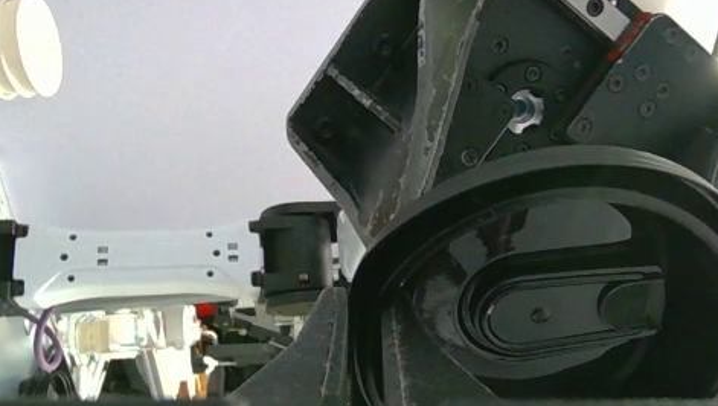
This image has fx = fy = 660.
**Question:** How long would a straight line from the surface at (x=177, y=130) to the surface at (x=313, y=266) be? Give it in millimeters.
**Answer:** Approx. 376mm.

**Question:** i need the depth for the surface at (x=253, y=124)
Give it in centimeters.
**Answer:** Approx. 85.6cm.

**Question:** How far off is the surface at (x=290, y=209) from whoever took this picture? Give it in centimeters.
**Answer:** Approx. 57.8cm.

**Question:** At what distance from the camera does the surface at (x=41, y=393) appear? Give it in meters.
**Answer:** Approx. 0.852m.

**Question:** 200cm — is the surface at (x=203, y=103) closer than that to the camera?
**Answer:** Yes.

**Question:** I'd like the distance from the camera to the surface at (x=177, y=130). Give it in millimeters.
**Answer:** Approx. 850mm.

